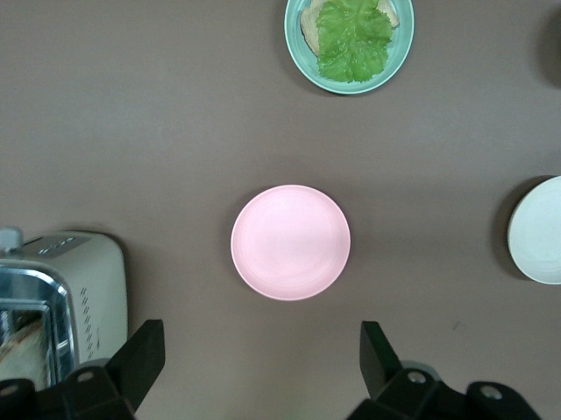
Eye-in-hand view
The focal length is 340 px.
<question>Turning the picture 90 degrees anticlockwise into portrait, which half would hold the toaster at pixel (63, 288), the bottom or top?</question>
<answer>bottom</answer>
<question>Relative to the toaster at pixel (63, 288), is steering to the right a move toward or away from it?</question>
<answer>away from</answer>
